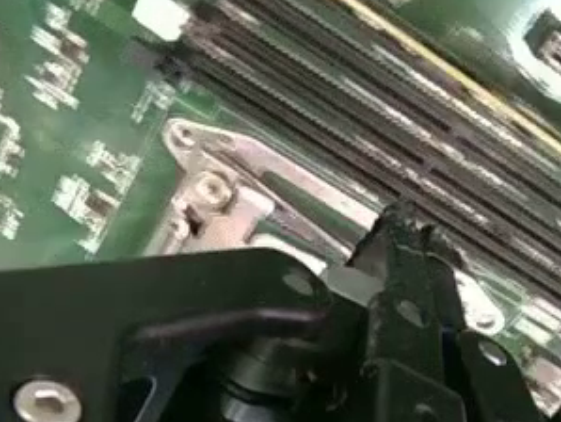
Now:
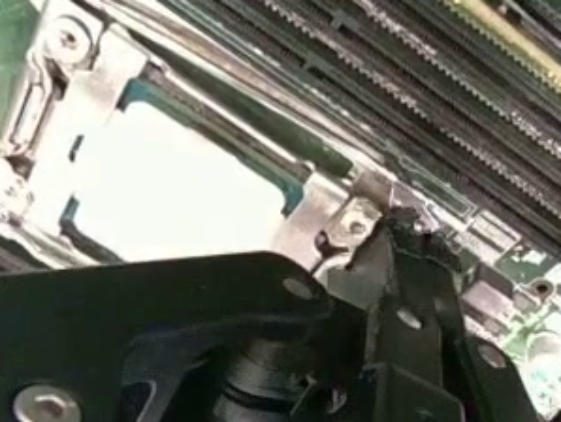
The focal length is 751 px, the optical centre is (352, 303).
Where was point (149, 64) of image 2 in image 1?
[274, 206]
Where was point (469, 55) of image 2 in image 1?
[528, 183]
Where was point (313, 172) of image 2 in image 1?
hidden
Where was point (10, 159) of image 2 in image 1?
hidden
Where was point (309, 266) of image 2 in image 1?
hidden
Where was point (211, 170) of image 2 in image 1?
hidden
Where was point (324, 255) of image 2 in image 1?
hidden
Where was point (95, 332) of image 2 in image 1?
on the gripper
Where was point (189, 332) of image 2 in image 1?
on the gripper
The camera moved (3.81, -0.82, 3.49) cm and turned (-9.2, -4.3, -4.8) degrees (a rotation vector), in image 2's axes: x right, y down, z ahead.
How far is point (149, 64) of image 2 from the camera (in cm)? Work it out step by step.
Same point in image 1: (274, 206)
Lens distortion: small
Without the rotation = (274, 206) rotated by (9.2, 4.3, 4.8) degrees = (343, 76)
Parallax in x = 343 - 149 = 194 px
Pixels from centre = 343 - 352 = -9 px
Depth = (focal length * move right - pixels from centre * move ahead) / parallax = (751 * 3.81 - (-9) * 3.49) / 194 = (2861.31 - (-31.41)) / 194 = 2892.72 / 194 = 14.9 cm
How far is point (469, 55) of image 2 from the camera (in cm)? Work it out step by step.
Same point in image 1: (528, 183)
Lens distortion: small
Without the rotation = (528, 183) rotated by (9.2, 4.3, 4.8) degrees = (612, 70)
Parallax in x = 612 - 469 = 143 px
Pixels from centre = 612 - 352 = 260 px
Depth = (focal length * move right - pixels from centre * move ahead) / parallax = (751 * 3.81 - 260 * 3.49) / 143 = (2861.31 - 907.4) / 143 = 1953.91 / 143 = 13.7 cm
